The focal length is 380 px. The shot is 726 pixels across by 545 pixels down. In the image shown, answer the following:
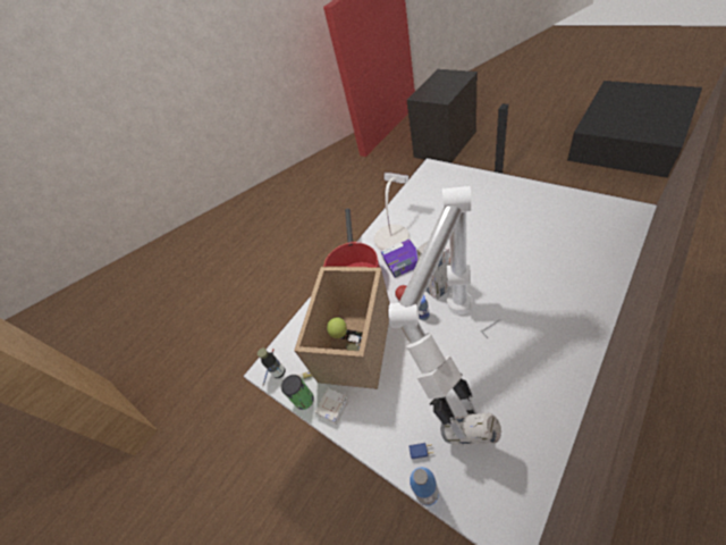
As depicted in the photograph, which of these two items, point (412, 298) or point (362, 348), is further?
point (362, 348)

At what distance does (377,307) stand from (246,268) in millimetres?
1767

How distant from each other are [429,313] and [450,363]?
322 millimetres

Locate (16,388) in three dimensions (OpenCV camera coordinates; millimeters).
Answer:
(-1295, 435, 1410)

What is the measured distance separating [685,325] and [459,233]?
1.53 metres

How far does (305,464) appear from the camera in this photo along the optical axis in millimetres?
1744

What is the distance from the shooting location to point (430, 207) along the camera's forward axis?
161.7cm

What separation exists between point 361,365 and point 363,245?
51.7 centimetres

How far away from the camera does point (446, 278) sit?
1.27 metres

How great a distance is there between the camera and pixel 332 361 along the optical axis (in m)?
1.05

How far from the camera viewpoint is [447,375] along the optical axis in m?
0.93

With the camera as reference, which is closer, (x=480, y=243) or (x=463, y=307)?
(x=463, y=307)

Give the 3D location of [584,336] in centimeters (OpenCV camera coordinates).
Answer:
(66.0, 19.1, 112.2)

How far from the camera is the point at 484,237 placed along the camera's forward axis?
1.45 m

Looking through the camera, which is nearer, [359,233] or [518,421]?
[518,421]

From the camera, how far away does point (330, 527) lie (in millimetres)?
1567

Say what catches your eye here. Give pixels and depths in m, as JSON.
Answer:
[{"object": "box", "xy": [332, 405], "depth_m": 1.118}, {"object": "bottle", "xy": [271, 363], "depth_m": 1.178}]

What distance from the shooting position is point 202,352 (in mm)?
2278
